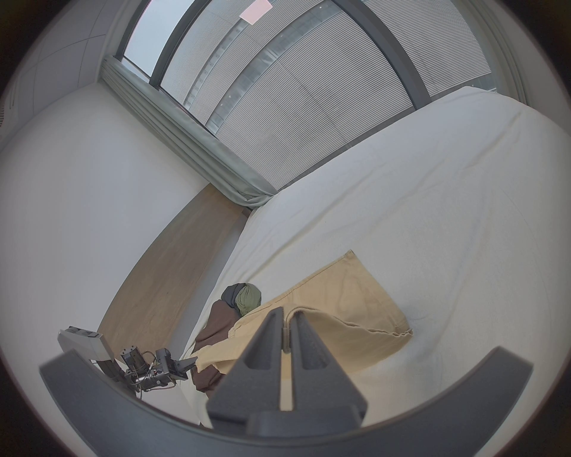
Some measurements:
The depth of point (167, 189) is 100.7 centimeters.
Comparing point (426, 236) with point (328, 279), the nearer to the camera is point (426, 236).
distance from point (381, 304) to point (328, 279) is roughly 15.6 centimeters
